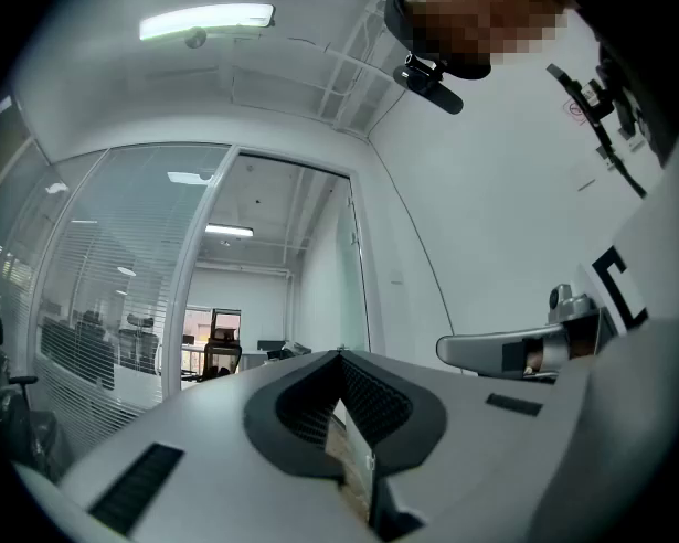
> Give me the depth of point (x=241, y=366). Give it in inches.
About 136.5 inches from the camera.
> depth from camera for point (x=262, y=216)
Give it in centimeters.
That's 358.3 centimeters.
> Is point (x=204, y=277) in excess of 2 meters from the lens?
Yes
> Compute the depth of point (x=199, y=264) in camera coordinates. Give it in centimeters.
Roughly 368.6 centimeters.
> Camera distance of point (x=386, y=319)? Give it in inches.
36.4 inches from the camera.
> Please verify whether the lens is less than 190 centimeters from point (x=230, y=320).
No
